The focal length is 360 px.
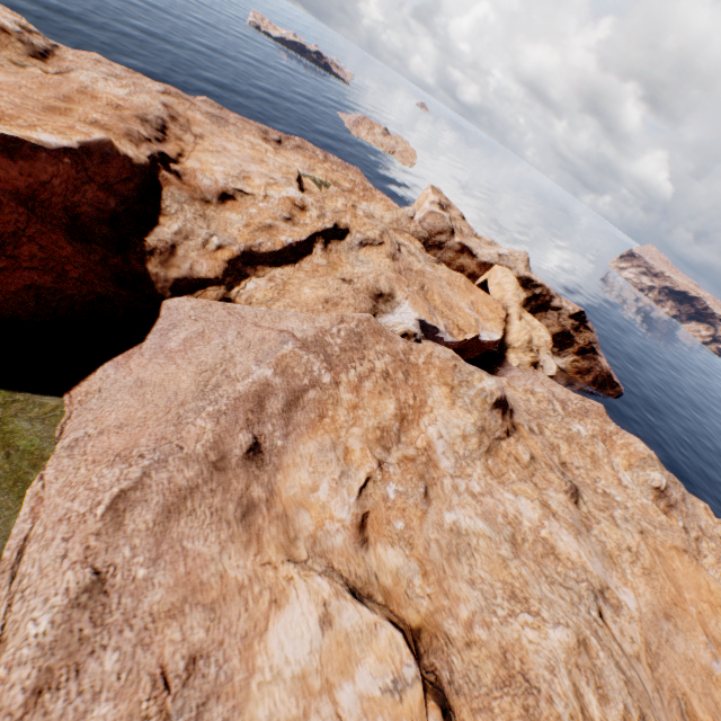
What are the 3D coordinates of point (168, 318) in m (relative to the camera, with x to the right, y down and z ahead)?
(-11.66, -2.56, 21.88)

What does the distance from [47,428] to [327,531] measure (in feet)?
40.4

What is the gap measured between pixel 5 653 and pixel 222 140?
42.3 m

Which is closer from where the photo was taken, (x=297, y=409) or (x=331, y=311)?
(x=297, y=409)

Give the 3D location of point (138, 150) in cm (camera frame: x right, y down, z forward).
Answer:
(-1584, -1496, 2567)

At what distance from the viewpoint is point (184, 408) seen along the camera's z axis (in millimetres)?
16781

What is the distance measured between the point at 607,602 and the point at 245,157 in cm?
4715

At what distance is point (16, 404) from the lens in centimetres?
1446

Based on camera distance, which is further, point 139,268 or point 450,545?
point 139,268

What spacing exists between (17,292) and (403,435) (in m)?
21.2

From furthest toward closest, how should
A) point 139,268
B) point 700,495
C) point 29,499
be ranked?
1. point 700,495
2. point 139,268
3. point 29,499

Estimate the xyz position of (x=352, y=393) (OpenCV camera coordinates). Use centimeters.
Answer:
(-51, 199, 2158)

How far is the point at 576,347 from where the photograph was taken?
216 ft

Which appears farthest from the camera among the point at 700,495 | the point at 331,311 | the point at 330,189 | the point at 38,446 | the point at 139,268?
the point at 700,495

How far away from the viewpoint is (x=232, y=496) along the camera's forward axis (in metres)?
14.5

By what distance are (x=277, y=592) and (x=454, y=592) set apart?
8609 millimetres

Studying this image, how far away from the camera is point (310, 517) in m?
16.1

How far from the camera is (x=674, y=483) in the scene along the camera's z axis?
135 feet

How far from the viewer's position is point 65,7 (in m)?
68.0

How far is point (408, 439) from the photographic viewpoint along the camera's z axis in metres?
22.6

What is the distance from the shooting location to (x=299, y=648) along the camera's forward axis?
11.9 meters

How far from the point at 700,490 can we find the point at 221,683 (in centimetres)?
8139

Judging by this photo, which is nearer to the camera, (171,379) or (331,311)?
(171,379)
